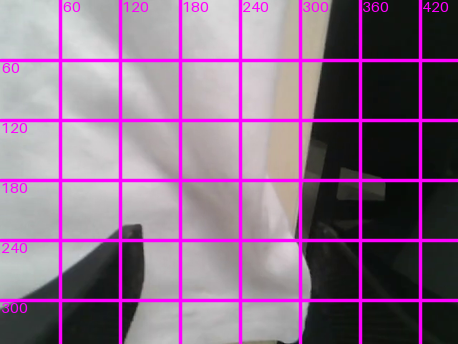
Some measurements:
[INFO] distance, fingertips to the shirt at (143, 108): 6 centimetres
